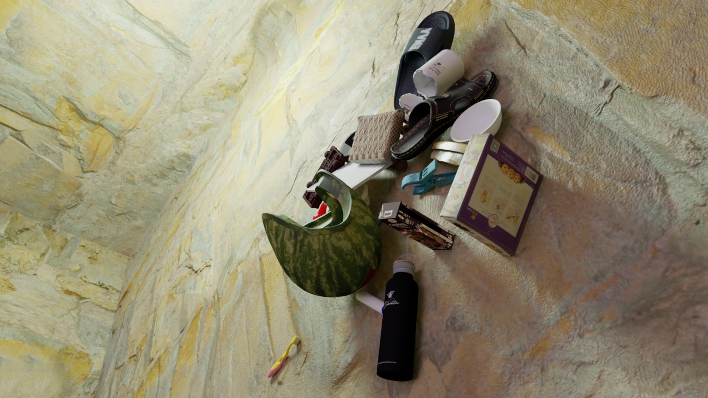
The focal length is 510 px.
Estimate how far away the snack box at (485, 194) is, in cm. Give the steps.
Opposite edges: (510, 149), (474, 238)
Real size across the view: about 15.1 cm
Size in the image = sqrt((510 - 474)^2 + (238 - 149)^2) = 96 px
Distance = focal length * real size / size in the image = 510 * 15.1 / 96 = 80.2 cm
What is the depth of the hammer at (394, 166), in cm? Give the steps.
Opposite edges: (346, 138), (404, 171)
Real size across the view: about 17.2 cm
Size in the image = sqrt((404 - 346)^2 + (171 - 138)^2) = 67 px
Distance = focal length * real size / size in the image = 510 * 17.2 / 67 = 130.9 cm
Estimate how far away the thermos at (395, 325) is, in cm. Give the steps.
Opposite edges: (404, 254), (395, 380)
Real size across the view: about 22.8 cm
Size in the image = sqrt((404 - 395)^2 + (380 - 254)^2) = 126 px
Distance = focal length * real size / size in the image = 510 * 22.8 / 126 = 92.3 cm
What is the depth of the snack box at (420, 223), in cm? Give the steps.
Opposite edges: (381, 206), (452, 245)
Real size across the view: about 14.7 cm
Size in the image = sqrt((452 - 381)^2 + (245 - 206)^2) = 81 px
Distance = focal length * real size / size in the image = 510 * 14.7 / 81 = 92.6 cm
